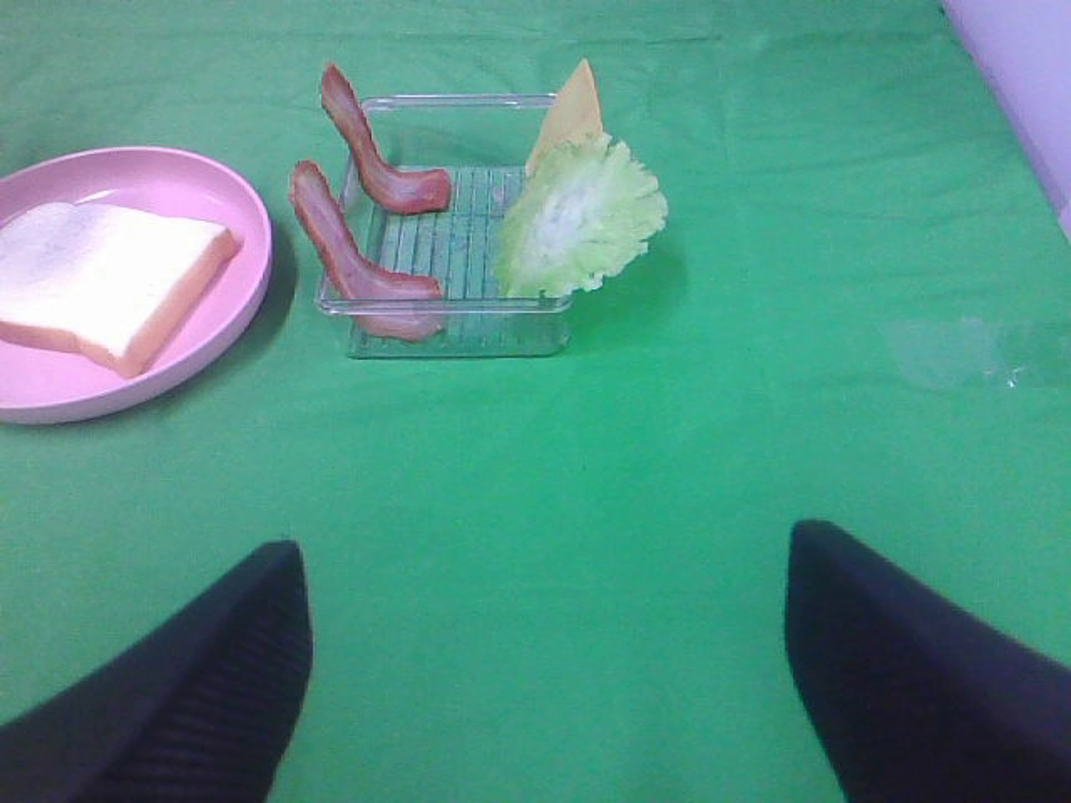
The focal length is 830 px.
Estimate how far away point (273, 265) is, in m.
0.507
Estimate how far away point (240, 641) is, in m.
0.094
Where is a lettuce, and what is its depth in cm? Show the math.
Location: (589, 208)
Edge pixels: (501, 287), (638, 164)
Apparent span = √((638 − 501)² + (287 − 164)²) = 184 px
Physical span ≈ 10.0 cm
Distance from the camera = focal length × physical span / apparent span = 830 × 10.0 / 184 = 45.1 cm
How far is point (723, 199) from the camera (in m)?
0.543
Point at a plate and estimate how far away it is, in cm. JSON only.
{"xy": [46, 385], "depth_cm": 43.9}
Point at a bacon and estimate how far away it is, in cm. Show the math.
Location: (399, 191)
Edge pixels: (321, 100), (434, 210)
Apparent span = √((434 − 321)² + (210 − 100)²) = 158 px
Physical span ≈ 9.5 cm
Distance from the camera = focal length × physical span / apparent span = 830 × 9.5 / 158 = 49.9 cm
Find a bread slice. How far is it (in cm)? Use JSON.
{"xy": [102, 280], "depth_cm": 45.8}
